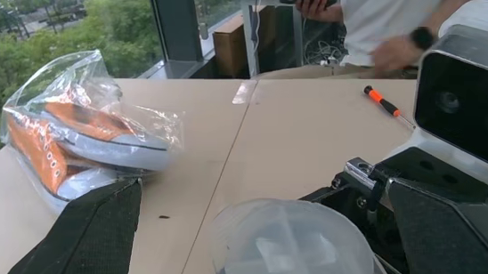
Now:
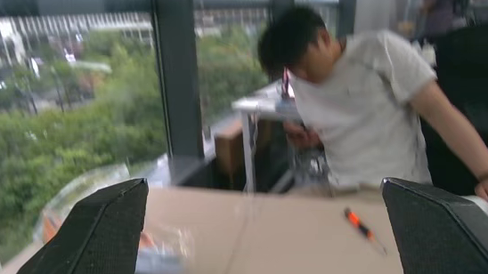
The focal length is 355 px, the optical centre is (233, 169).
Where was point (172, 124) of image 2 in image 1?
[163, 24]
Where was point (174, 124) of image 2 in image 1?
[165, 24]
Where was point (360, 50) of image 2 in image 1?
out of view
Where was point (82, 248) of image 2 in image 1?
on the gripper
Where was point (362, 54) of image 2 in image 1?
out of view
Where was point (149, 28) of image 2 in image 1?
out of view
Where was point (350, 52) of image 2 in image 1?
out of view
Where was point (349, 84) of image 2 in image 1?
out of view
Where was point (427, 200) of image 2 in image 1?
on the gripper
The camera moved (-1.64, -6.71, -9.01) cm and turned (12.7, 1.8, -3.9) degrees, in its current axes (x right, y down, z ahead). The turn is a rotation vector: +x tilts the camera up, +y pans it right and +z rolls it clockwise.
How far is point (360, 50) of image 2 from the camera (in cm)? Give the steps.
Match in image 1: out of view, so can't triangulate
Depth ≈ 101.0 cm
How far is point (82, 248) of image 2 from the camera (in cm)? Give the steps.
Match in image 1: it moves with the camera, so can't triangulate
Depth ≈ 6.4 cm
